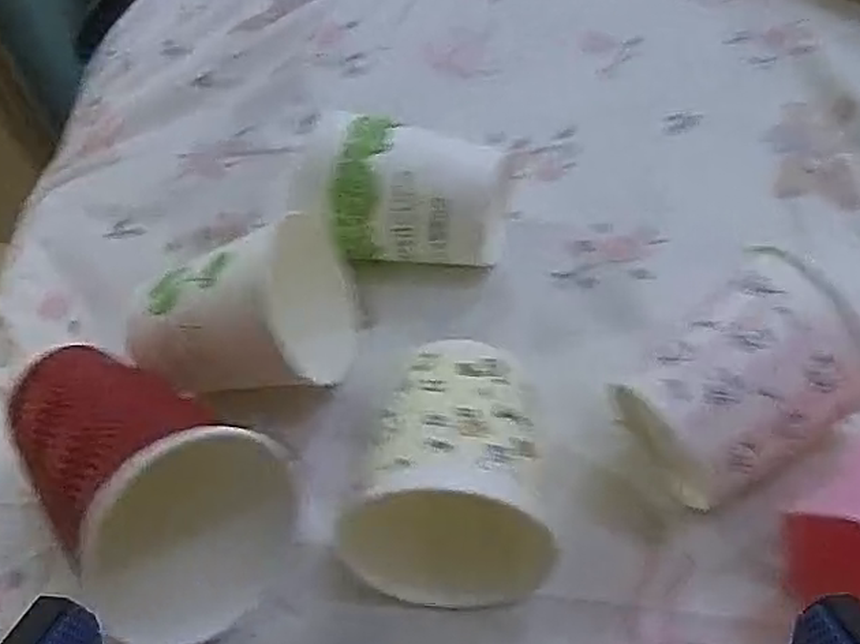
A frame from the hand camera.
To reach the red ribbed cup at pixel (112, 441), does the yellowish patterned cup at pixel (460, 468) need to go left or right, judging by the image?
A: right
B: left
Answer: B
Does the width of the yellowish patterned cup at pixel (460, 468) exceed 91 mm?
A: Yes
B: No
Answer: B
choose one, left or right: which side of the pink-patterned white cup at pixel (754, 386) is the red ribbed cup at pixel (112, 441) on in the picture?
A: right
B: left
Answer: B
